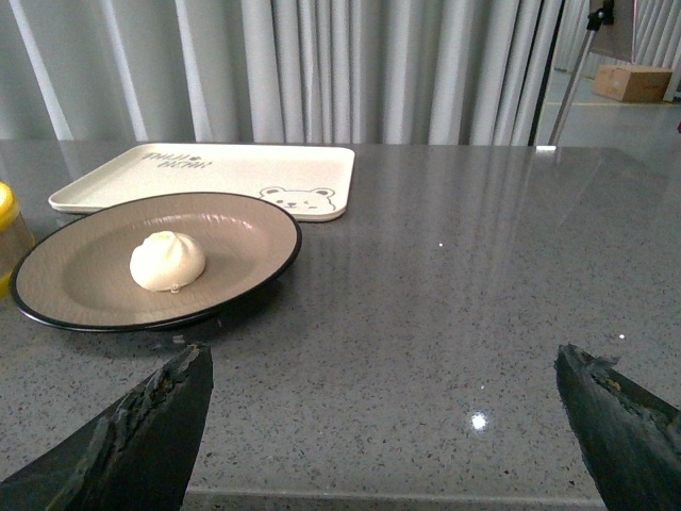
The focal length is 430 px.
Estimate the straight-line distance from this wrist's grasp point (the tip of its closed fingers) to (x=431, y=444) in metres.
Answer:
0.175

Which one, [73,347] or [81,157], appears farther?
[81,157]

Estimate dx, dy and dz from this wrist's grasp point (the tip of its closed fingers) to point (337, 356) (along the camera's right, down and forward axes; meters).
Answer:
(-0.010, 0.048, 0.211)

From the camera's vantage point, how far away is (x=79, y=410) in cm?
26.9

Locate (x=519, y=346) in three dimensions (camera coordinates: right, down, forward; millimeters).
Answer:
(135, 65, 319)

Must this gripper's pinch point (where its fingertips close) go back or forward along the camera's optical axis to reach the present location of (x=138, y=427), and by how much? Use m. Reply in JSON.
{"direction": "back", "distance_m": 0.030}

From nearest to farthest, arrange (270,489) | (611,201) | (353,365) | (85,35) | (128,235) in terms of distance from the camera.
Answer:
(270,489), (353,365), (128,235), (611,201), (85,35)

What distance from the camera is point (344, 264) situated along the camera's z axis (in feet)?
1.394

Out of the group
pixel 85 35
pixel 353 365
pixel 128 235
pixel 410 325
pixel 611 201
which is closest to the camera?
pixel 353 365

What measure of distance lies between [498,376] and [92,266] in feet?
1.113

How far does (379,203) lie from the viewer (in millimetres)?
561

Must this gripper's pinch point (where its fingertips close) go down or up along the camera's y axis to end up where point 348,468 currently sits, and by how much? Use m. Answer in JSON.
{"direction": "down", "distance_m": 0.093}

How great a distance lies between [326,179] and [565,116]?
563 millimetres

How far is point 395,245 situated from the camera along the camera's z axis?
46.1 centimetres

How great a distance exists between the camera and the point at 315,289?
0.387 meters

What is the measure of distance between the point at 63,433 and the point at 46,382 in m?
0.054

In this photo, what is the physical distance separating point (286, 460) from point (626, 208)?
538 mm

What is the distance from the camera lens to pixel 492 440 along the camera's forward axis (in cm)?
24.8

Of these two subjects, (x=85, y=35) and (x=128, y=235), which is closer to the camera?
(x=128, y=235)

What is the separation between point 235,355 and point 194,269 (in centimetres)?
8.4

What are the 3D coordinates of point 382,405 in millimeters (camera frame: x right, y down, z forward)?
(27, 93, 272)

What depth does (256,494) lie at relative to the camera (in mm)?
221

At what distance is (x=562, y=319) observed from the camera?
1.140ft

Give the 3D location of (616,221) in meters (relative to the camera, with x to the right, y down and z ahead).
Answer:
(0.334, -0.047, 0.508)

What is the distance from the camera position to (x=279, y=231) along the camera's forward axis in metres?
0.394

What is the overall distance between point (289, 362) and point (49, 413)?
15.5 centimetres

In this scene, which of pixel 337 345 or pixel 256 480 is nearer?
pixel 256 480
